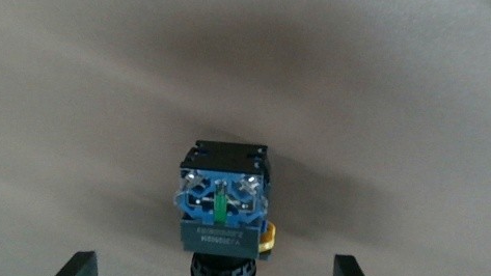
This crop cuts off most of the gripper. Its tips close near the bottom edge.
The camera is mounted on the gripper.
how much to move the arm left or right and up or down so it lines up with the yellow button at (x=222, y=230)
Measure in inches.
right: 0.1 inches / up: 0.6 inches
